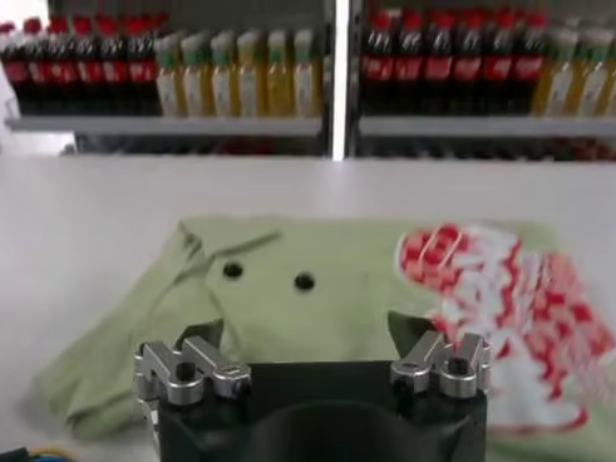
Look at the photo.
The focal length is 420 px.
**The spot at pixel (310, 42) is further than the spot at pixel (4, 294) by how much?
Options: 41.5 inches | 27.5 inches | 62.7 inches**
27.5 inches

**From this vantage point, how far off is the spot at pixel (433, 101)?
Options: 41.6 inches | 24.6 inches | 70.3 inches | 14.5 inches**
41.6 inches

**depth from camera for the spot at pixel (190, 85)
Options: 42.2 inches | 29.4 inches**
42.2 inches

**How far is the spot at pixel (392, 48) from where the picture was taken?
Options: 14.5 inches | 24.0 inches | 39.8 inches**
39.8 inches

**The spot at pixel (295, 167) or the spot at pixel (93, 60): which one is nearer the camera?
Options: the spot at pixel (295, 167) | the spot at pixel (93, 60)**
the spot at pixel (295, 167)

